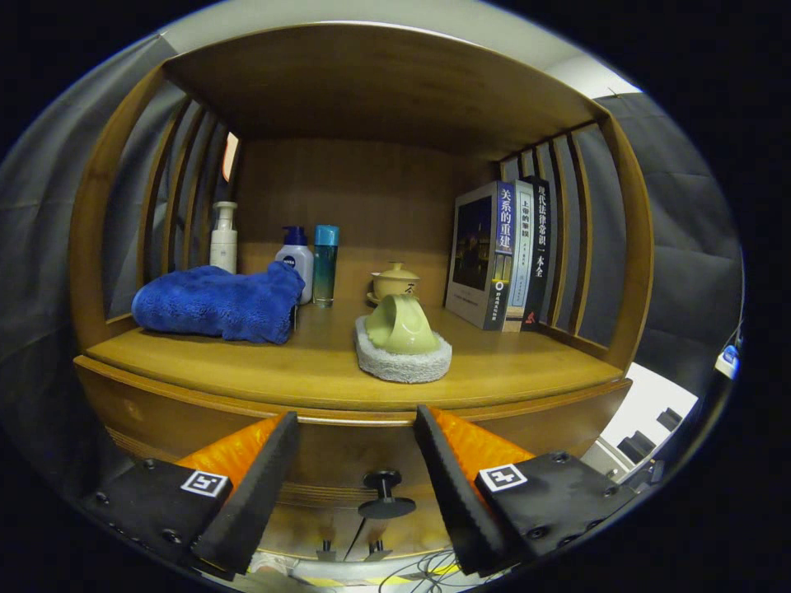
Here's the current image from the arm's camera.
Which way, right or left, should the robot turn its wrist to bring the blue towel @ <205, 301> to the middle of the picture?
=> Left
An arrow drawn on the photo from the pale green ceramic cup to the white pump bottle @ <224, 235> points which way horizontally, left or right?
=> Left
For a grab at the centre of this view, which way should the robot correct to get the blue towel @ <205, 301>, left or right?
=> Left
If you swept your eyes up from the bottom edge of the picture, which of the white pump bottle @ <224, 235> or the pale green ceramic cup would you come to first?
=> The pale green ceramic cup
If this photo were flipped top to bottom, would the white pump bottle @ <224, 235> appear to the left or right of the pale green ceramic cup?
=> Left
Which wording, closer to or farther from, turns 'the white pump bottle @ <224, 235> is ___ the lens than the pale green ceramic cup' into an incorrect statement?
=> Closer to
